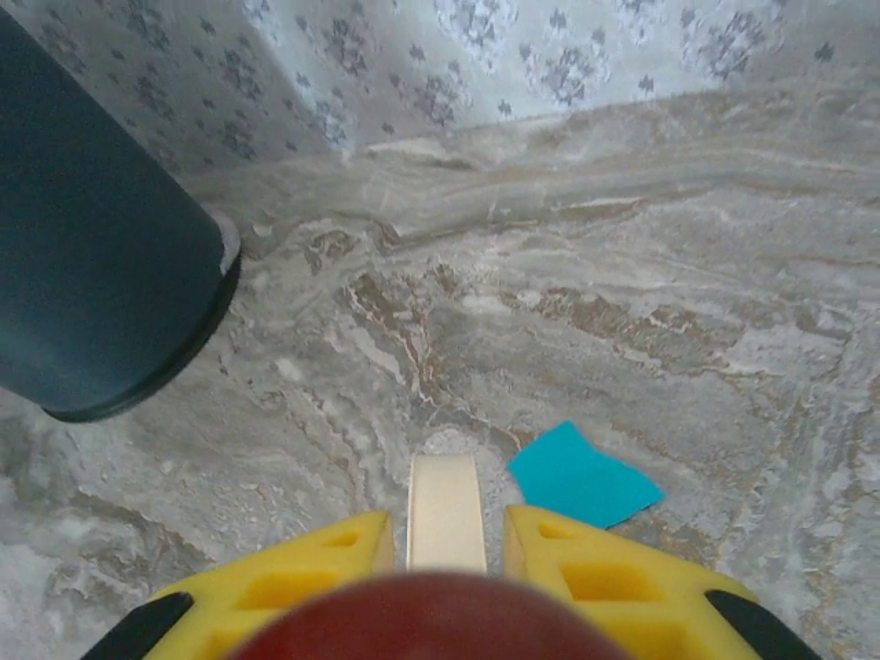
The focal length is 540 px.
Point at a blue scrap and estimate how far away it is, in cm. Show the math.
Pixel: (583, 475)
Endpoints: (527, 447), (628, 518)
Size in the image = sqrt((628 - 527)^2 + (518 - 447)^2) = 123 px
True size: about 6.5 cm
Depth = focal length * true size / size in the image = 540 * 6.5 / 123 = 28.5 cm
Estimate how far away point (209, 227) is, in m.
0.485
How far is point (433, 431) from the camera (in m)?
0.336
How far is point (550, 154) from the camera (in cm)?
43.4
